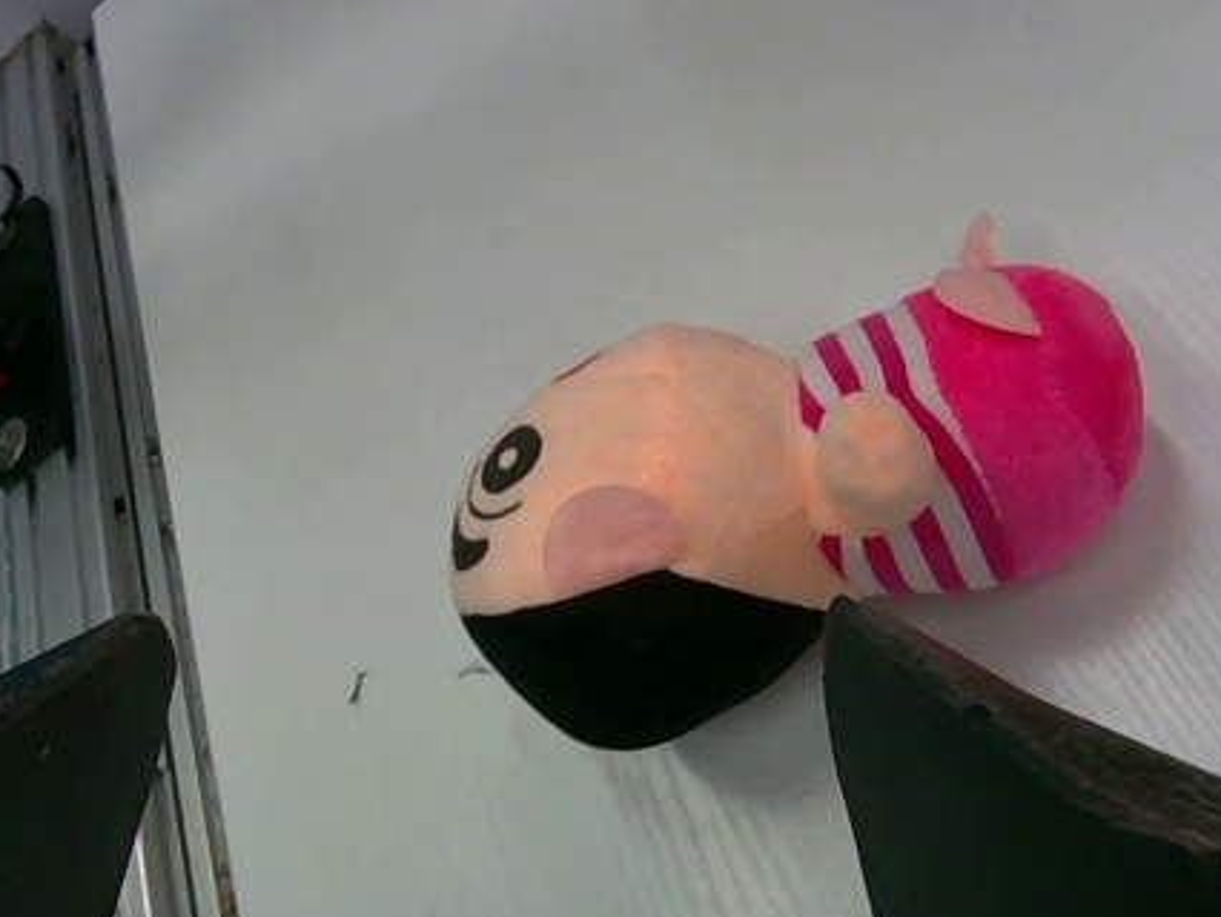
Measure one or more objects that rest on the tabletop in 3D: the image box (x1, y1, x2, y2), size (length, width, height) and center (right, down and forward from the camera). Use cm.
pink plush doll: [453, 218, 1144, 748]; [15.5, 7.8, 10.0]; [4.8, 1.1, 28.4] cm

